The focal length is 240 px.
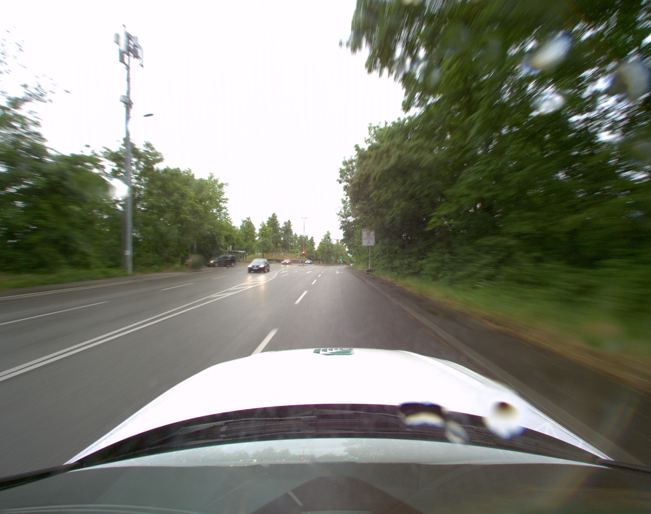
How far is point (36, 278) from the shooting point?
1174cm

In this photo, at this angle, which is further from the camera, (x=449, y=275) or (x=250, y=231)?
(x=250, y=231)

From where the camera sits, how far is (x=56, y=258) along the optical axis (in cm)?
1386

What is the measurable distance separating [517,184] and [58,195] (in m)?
21.0

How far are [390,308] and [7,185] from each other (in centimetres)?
1835

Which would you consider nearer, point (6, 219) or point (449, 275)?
point (449, 275)

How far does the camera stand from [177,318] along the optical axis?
602 centimetres

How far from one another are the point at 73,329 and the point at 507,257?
11893 millimetres

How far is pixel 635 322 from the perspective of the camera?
384 centimetres

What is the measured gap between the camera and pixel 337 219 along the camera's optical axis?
20.7 metres

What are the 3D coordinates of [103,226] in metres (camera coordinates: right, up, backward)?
(-16.69, 2.16, -17.95)

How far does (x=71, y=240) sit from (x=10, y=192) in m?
3.23

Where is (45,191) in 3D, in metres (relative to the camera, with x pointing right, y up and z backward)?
(-14.39, 3.22, -12.33)

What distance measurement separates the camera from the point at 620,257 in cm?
542

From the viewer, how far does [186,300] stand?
8.55 m

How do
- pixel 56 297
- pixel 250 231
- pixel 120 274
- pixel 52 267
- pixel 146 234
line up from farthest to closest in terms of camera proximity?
pixel 250 231 > pixel 146 234 > pixel 120 274 > pixel 52 267 > pixel 56 297

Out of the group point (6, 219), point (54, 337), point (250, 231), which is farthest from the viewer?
point (250, 231)

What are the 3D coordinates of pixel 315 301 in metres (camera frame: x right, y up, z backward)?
(-0.50, -1.55, -8.32)

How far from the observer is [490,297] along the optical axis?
6.47 metres

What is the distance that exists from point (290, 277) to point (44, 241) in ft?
44.8

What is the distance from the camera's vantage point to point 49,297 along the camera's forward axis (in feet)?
30.4

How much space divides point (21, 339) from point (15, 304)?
18.5 ft

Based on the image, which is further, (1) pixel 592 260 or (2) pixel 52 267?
(2) pixel 52 267
